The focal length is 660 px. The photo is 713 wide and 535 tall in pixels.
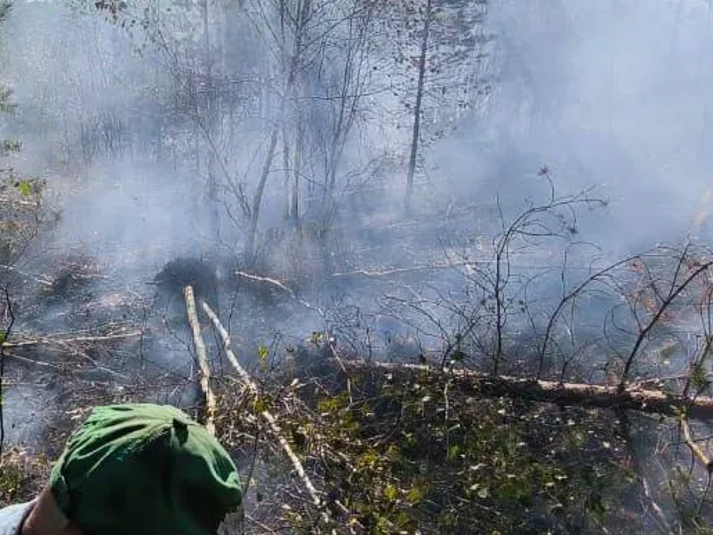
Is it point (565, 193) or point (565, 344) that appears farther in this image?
point (565, 193)

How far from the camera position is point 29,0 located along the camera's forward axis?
107ft

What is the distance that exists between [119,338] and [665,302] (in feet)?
18.9

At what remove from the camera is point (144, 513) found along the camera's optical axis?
1.03 metres

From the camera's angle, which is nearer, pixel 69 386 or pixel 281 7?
pixel 69 386

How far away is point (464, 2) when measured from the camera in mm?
22087

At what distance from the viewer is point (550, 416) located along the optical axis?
627 centimetres

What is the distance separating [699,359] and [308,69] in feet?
25.9

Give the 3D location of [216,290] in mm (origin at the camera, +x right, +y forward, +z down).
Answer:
(-2219, 10007, 342)

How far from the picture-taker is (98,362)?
7.10m

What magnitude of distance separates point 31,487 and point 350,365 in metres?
3.10

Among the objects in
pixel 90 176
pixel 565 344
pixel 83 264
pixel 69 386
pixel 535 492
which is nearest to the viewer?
pixel 535 492

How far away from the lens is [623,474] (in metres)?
4.95

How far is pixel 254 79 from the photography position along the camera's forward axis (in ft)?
40.1

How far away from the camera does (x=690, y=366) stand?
16.6 ft

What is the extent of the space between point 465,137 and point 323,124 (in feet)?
64.6

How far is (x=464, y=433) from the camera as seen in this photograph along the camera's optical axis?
210 inches

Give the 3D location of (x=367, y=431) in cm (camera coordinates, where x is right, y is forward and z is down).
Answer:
(0, 602, 139)

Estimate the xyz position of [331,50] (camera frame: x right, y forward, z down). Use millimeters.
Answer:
(-586, 12795, -4229)

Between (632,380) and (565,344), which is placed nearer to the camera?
(632,380)

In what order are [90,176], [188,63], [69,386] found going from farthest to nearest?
[90,176], [188,63], [69,386]

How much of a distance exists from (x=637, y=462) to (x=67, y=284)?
8.19 m

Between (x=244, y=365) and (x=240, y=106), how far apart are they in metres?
7.72
